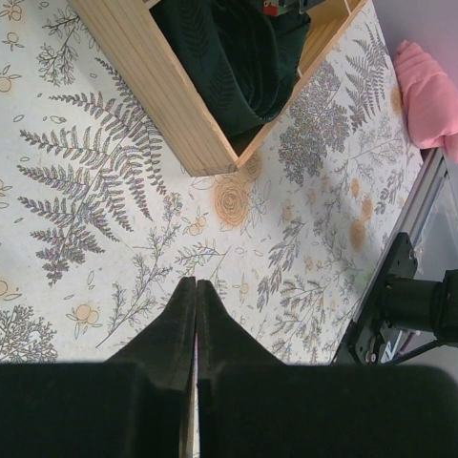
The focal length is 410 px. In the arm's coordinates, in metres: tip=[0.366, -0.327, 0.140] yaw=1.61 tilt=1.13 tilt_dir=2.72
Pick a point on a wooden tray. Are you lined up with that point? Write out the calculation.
Wooden tray: pixel (119, 21)
Going straight down, the gripper lands at: (51, 275)
Offset right in the picture ~ 0.018 m
Offset up in the picture ~ 0.147 m
Picture right, in the arm's axes = (cos(yaw), sin(yaw)) = (cos(1.61), sin(1.61)) = (-0.039, 0.999)
Picture up, in the arm's axes = (-sin(yaw), cos(yaw)) = (-0.999, -0.039)
Move = offset right * picture right + offset up * picture up = 0.018 * (-0.039, 0.999) + 0.147 * (-0.999, -0.039) = (-0.148, 0.012) m
New position = tip + move = (0.366, -0.327) + (-0.148, 0.012) = (0.218, -0.315) m
Distance to move = sqrt((-0.148)**2 + 0.012**2) = 0.148 m
Lined up (within 0.02 m)? 0.148 >= 0.02, so no
